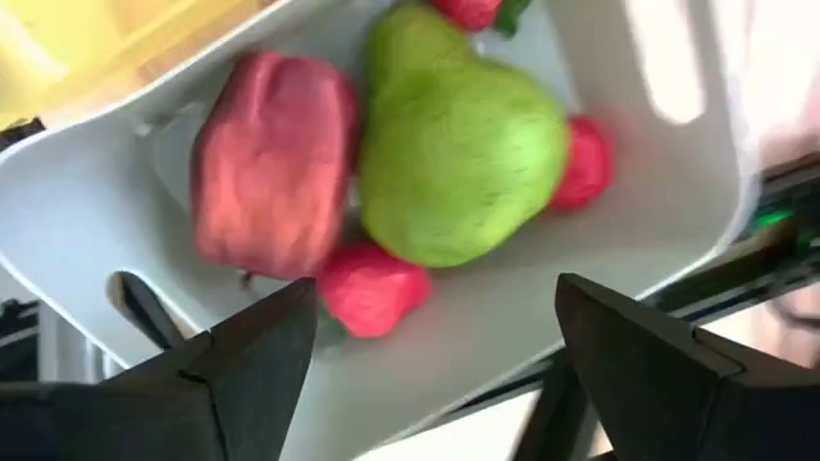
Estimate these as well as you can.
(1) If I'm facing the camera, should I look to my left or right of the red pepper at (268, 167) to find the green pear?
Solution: left
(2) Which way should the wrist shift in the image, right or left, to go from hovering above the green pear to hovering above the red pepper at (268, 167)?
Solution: left
